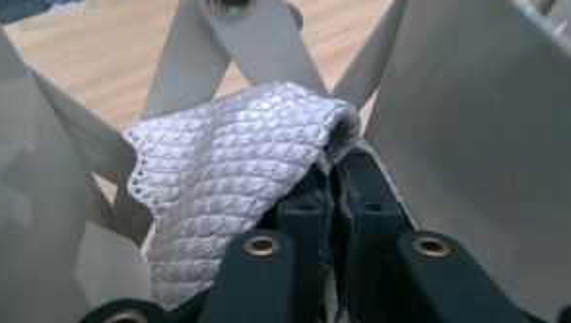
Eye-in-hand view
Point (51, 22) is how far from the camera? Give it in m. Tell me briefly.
Roughly 0.282m.

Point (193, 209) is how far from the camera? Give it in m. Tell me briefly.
Roughly 0.091m.

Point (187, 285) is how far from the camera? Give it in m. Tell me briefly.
Roughly 0.090m.

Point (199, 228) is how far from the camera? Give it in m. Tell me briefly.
Roughly 0.089m.

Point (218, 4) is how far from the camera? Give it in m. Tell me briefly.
Roughly 0.100m.

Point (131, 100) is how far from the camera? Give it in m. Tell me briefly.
Roughly 0.249m.

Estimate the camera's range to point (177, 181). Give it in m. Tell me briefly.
Depth: 0.099m.

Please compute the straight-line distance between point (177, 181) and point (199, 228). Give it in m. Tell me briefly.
The distance is about 0.015m.

